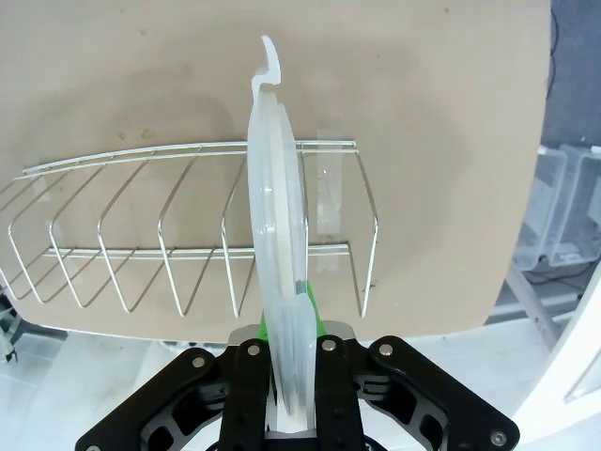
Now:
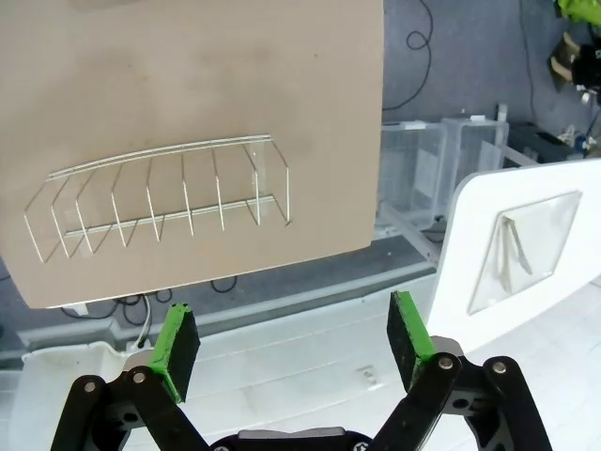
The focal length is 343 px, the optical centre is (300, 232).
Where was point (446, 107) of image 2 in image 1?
[566, 132]
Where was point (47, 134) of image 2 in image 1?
[18, 115]
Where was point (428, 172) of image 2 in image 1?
[539, 205]
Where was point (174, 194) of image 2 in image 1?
[187, 221]
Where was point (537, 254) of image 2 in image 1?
out of view
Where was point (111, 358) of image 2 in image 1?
[158, 350]
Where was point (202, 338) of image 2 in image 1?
hidden
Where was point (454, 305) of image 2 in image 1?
[554, 393]
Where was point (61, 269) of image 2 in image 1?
[48, 289]
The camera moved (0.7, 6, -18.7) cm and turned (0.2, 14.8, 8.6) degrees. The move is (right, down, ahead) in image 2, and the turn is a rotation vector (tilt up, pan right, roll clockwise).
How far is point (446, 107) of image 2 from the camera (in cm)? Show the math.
Match in image 1: (566, 132)
Lens distortion: too large to triangulate
Depth: about 144.7 cm
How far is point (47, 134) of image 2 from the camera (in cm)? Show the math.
Match in image 1: (18, 115)
Lens distortion: too large to triangulate
Depth: about 32.7 cm
